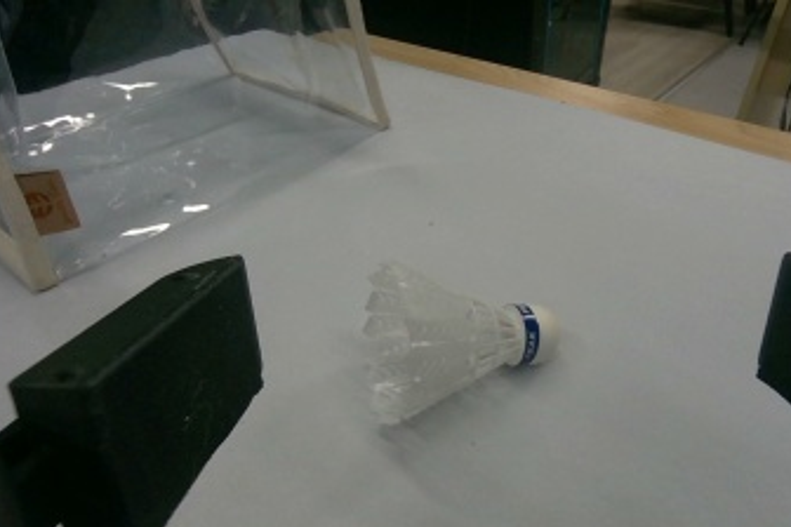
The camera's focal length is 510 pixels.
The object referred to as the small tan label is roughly 0.031 meters long.
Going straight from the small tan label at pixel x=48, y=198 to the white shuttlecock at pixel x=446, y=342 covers 0.219 meters.
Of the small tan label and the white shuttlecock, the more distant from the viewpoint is the small tan label.
